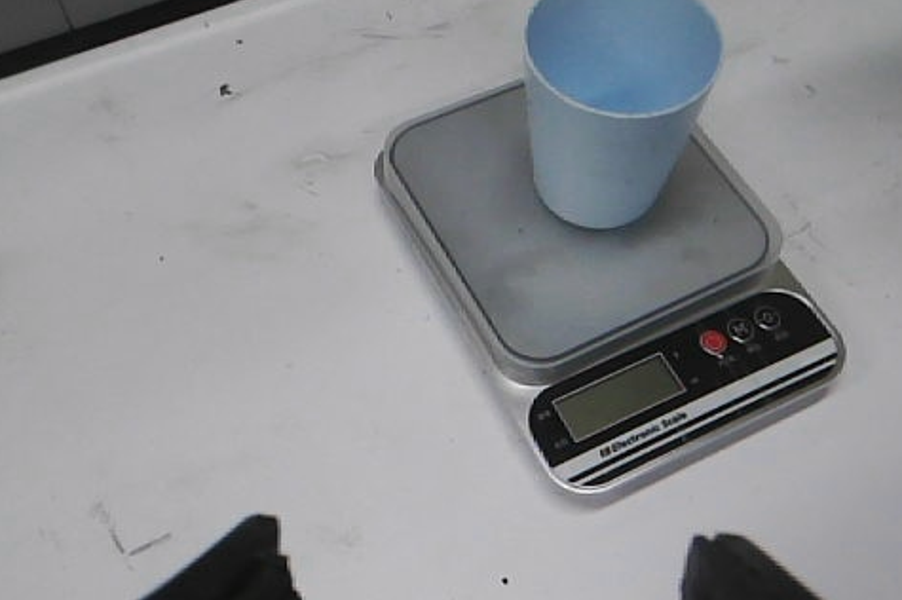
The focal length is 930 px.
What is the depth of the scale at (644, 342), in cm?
43.5
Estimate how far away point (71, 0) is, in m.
0.487
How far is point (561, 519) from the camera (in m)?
0.388
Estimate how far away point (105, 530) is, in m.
0.379
